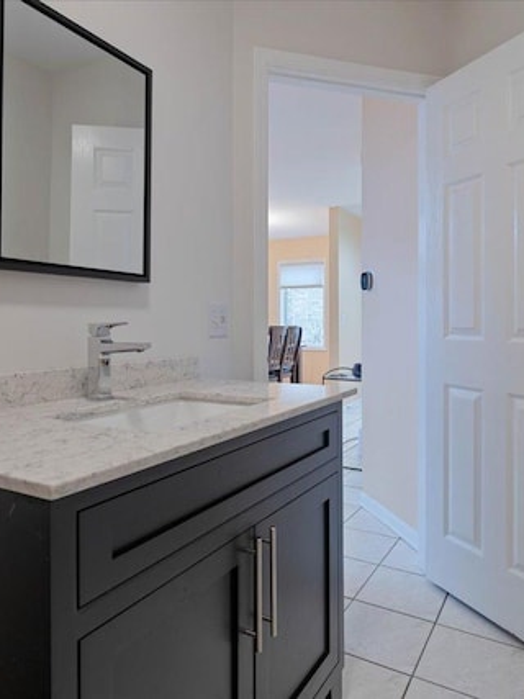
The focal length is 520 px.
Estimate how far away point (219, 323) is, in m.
1.820
